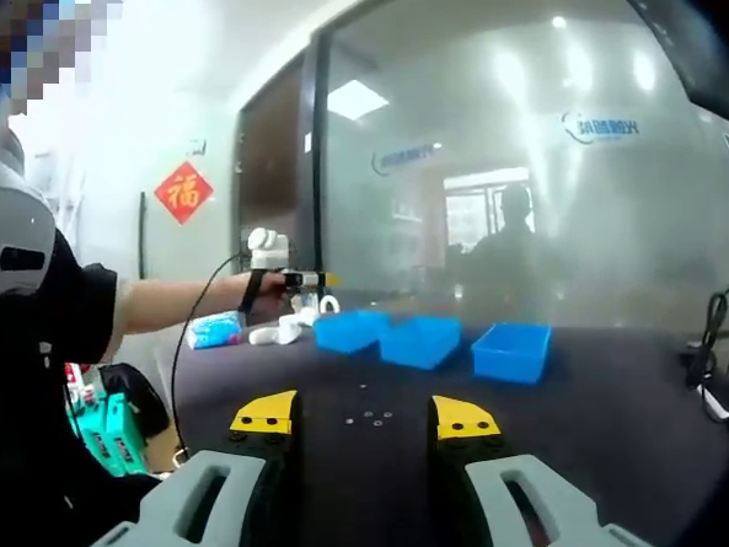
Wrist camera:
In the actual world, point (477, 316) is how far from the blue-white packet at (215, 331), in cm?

70.0 cm

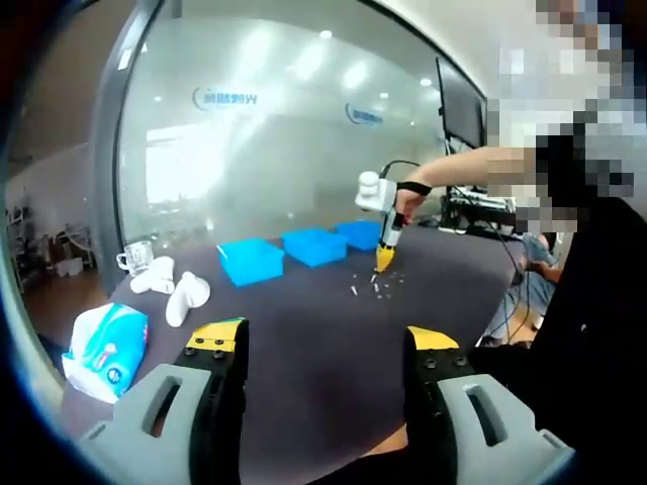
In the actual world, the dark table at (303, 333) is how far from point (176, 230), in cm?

59.3 cm

